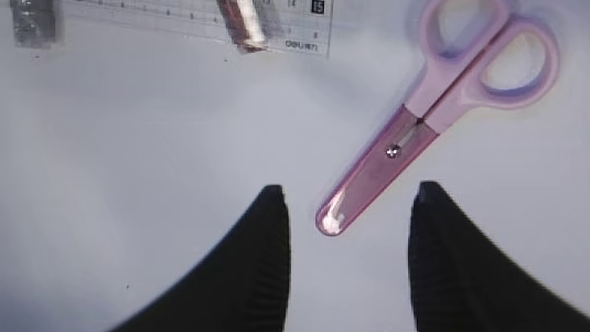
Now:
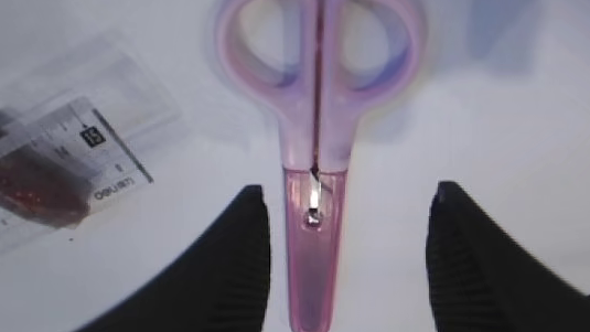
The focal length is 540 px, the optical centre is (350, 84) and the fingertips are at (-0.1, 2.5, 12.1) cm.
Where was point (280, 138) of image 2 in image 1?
[415, 85]
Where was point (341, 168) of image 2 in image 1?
[438, 130]
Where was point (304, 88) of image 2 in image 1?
[456, 67]
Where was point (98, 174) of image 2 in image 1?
[300, 30]
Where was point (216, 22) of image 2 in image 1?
out of view
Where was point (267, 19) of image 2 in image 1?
[464, 10]
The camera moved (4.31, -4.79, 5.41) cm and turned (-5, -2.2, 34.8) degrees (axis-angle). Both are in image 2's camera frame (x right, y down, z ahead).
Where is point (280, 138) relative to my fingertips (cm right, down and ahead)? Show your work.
In image 1: (415, 85)
Lens distortion: small
Corrected for the turn = (415, 85) rotated by (5, 2.2, -34.8) degrees = (410, -3)
Disparity in y = -3 - 138 = -141 px
Pixels from centre = -3 - 84 = -87 px
Depth = (focal length * move down - pixels from centre * move ahead) / disparity = (540 * (-4.79) - (-87) * 5.41) / (-141) = (-2586.6 - (-470.67)) / (-141) = -2115.93 / (-141) = 15.0 cm
Right of the camera = (x - centre x) * depth / focal length = (280 - 350) * 15.0 / 540 = -1.9 cm
Down from the camera = (y - centre y) * depth / focal length = (138 - 84) * 15.0 / 540 = 1.5 cm
From the fingertips = (right, down, depth) - fingertips = (-1.9, 1.5, 15.0) - (-0.1, 2.5, 12.1) = (-1.8, -1.0, 2.9) cm
Between the fingers? no
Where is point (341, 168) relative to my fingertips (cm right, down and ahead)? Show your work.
In image 1: (438, 130)
Lens distortion: small
Corrected for the turn = (438, 130) rotated by (5, 2.2, -34.8) degrees = (455, 21)
Disparity in y = 21 - 168 = -147 px
Pixels from centre = 21 - 84 = -63 px
Depth = (focal length * move down - pixels from centre * move ahead) / disparity = (540 * (-4.79) - (-63) * 5.41) / (-147) = (-2586.6 - (-340.83)) / (-147) = -2245.77 / (-147) = 15.3 cm
Right of the camera = (x - centre x) * depth / focal length = (341 - 350) * 15.3 / 540 = -0.3 cm
Down from the camera = (y - centre y) * depth / focal length = (168 - 84) * 15.3 / 540 = 2.4 cm
From the fingertips = (right, down, depth) - fingertips = (-0.3, 2.4, 15.3) - (-0.1, 2.5, 12.1) = (-0.2, -0.1, 3.2) cm
Between the fingers? no
